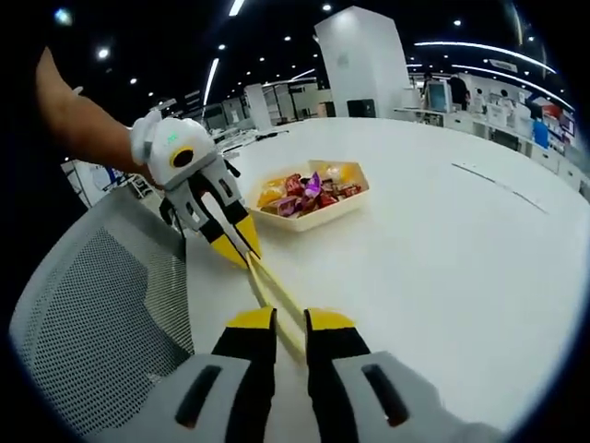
> Let me check the distance from the point at [304, 353] to the container @ [318, 214].
Options: 156 mm | 22 mm | 81 mm | 42 mm
156 mm
> For the log: distance between the point at [315, 217] and the point at [290, 205]?
Options: 59 mm | 100 mm
59 mm
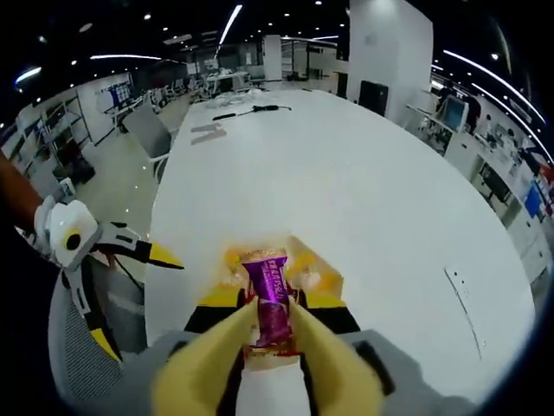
> Let me check the distance from the pale container @ [325, 264] to the worktop @ [346, 174].
Options: 159 mm | 85 mm | 45 mm | 298 mm
298 mm
> For the log: distance between the point at [146, 94] and the purple-wrapped sweet @ [268, 295]?
Options: 12592 mm | 6762 mm
6762 mm
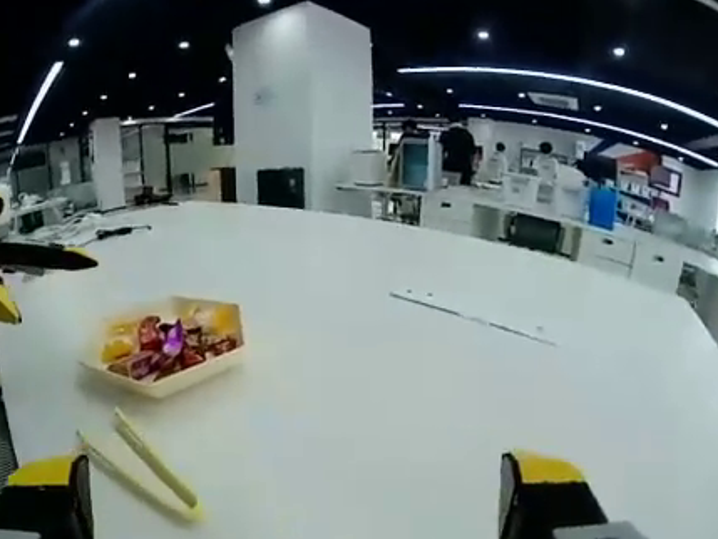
> Let me check the distance from the point at [208, 533] to the tray @ [168, 377].
Options: 579 mm | 328 mm | 185 mm | 1023 mm
185 mm
> For the log: distance between the point at [375, 196] and the point at [586, 186]?
Options: 1925 mm | 3029 mm
1925 mm
